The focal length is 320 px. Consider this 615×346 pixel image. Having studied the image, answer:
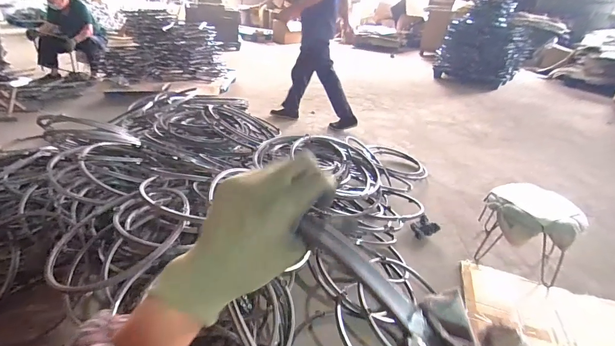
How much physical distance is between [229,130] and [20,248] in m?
0.94

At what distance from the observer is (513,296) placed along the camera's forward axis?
129.8cm

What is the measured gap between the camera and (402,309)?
0.689 feet

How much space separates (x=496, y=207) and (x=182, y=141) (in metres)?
1.49

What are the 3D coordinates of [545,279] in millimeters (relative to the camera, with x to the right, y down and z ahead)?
(1063, 476, 1416)

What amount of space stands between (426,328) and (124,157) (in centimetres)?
155.9

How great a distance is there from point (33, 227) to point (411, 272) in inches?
55.77

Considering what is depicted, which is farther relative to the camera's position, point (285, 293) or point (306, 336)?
point (306, 336)

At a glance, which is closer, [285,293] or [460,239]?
[285,293]

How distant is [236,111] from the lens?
1.92 m

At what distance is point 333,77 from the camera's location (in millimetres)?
2840

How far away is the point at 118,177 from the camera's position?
4.617ft

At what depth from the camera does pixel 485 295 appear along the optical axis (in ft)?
4.53

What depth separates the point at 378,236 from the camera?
145.0 centimetres

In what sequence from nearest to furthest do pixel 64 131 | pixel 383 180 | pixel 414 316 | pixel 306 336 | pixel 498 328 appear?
pixel 498 328 → pixel 414 316 → pixel 306 336 → pixel 64 131 → pixel 383 180

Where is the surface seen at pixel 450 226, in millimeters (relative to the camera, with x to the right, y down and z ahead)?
(747, 279, 1663)

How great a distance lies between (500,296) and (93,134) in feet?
6.61

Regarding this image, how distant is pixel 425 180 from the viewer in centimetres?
218.4

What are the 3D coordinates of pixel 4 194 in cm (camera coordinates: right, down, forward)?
(-122.6, 8.7, 128.7)

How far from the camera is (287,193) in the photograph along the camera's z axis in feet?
0.81

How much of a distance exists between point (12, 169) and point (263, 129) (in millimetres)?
1202

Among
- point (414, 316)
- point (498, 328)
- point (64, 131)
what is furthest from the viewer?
point (64, 131)
